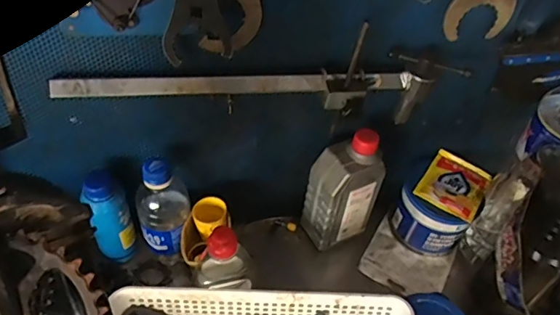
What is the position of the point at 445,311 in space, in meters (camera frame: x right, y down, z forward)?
(0.205, 0.190, 0.595)

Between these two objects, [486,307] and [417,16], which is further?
[486,307]

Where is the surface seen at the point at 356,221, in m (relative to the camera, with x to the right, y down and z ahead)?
(0.101, 0.086, 0.641)

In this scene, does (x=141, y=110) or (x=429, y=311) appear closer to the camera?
(x=141, y=110)

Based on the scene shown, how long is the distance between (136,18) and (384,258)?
44.2 cm

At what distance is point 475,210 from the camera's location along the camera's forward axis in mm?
611

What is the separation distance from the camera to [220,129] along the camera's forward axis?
0.565 meters

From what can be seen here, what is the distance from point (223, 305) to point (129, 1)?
0.331 meters

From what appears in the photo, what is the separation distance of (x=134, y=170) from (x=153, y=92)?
12.7 cm

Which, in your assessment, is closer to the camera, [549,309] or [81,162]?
[81,162]

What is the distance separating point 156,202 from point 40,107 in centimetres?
15.8

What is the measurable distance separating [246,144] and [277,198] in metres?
0.114

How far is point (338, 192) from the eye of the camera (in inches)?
22.48

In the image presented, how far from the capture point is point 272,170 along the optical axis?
630 mm

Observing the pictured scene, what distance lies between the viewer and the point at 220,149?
0.583 meters

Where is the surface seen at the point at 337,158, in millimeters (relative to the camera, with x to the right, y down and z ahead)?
(67, 1, 568)

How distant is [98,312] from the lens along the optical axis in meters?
0.313

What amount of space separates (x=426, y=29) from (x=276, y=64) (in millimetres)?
164

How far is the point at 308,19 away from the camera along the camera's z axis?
1.628 feet

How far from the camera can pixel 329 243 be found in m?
0.653

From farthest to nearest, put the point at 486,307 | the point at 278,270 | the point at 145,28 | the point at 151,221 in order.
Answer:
the point at 278,270
the point at 486,307
the point at 151,221
the point at 145,28

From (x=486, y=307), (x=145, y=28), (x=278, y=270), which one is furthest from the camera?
(x=278, y=270)

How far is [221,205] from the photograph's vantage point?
0.587m
